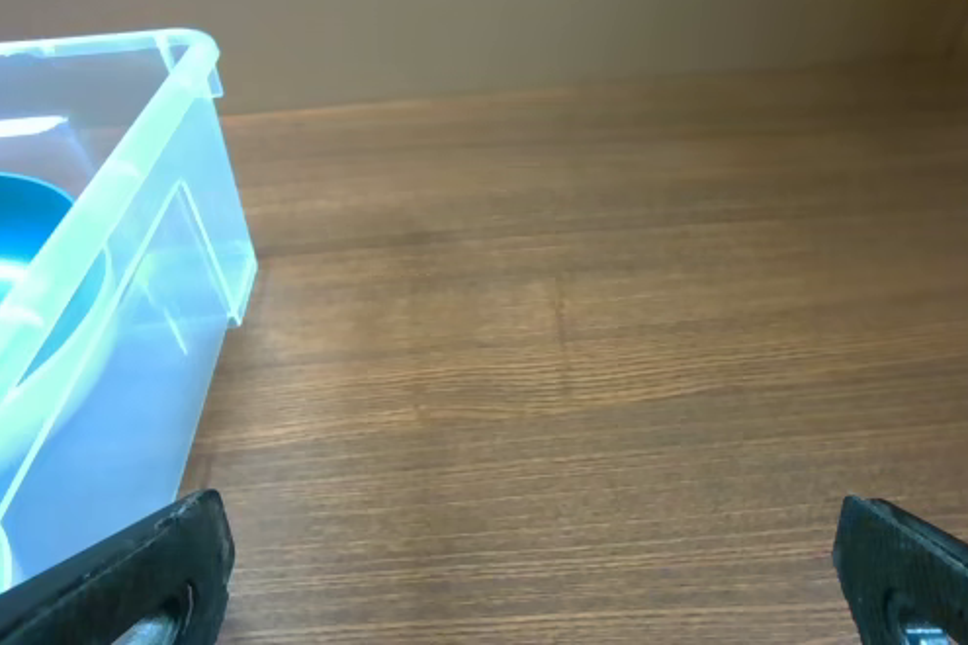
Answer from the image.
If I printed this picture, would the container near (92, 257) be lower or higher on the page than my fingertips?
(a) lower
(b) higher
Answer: b
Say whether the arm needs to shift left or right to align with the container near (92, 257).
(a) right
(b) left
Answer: b
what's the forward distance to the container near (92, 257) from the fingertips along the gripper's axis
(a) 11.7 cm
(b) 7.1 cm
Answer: a
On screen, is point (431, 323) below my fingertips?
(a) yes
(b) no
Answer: b
